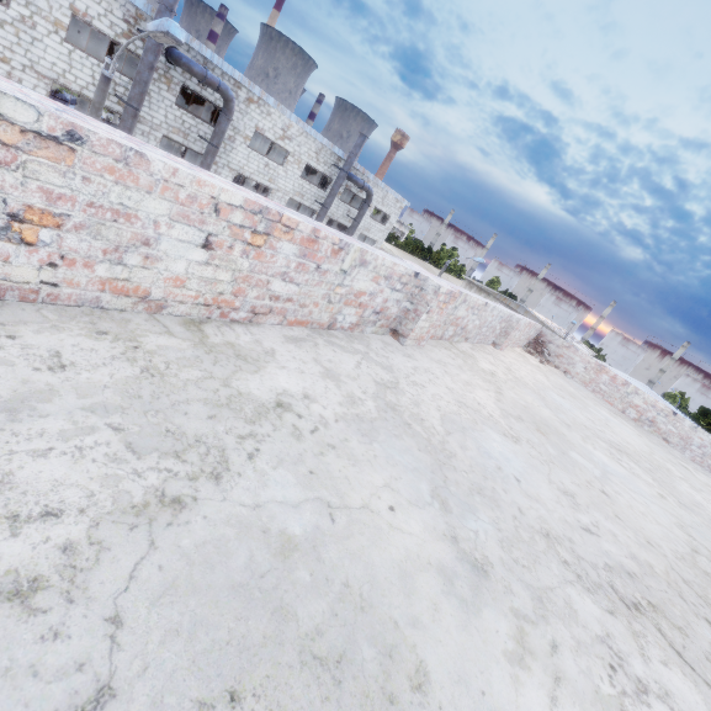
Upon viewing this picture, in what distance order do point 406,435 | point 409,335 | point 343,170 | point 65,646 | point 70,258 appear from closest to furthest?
1. point 65,646
2. point 70,258
3. point 406,435
4. point 409,335
5. point 343,170

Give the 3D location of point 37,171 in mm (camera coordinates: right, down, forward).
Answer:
(-1198, -696, 1514)

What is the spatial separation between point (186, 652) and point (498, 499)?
2044mm

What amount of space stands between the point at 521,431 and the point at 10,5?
69.8ft

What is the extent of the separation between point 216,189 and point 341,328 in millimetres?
1899

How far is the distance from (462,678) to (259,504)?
35.3 inches

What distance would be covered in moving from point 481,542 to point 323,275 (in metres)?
2.09

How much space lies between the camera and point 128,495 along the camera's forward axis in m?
1.26

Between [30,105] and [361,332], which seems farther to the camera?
[361,332]

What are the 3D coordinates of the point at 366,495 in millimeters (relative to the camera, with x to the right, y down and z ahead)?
(56, 657, 1871)

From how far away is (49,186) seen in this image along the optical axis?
5.14 ft

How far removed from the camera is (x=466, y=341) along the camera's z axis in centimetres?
693

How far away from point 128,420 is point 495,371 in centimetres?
556

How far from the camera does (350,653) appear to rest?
1205 millimetres

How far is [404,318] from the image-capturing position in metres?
4.47

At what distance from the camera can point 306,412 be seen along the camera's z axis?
7.27 feet

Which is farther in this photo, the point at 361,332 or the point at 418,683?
the point at 361,332

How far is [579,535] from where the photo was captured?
107 inches

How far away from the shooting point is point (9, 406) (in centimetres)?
131

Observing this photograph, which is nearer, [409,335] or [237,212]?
[237,212]

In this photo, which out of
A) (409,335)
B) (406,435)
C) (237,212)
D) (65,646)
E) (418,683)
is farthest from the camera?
(409,335)

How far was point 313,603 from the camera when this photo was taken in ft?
4.20

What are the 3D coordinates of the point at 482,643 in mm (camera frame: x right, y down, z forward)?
(478, 1077, 1490)
